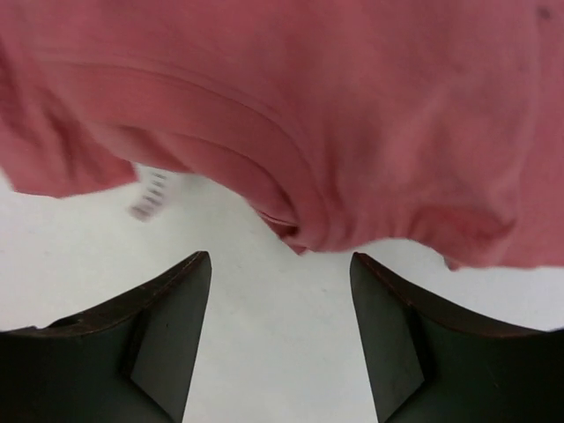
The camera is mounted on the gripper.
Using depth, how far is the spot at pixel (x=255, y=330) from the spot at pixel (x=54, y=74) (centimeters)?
20 cm
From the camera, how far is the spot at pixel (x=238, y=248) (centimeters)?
22 cm
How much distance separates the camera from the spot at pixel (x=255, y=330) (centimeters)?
26 cm
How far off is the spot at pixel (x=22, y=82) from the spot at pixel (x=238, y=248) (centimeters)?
14 cm
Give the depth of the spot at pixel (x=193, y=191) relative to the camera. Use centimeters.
20 cm
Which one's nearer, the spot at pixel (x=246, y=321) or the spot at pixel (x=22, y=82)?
the spot at pixel (x=22, y=82)
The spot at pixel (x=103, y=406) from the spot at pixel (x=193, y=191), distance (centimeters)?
14 cm
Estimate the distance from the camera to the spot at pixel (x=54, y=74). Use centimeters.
14 cm
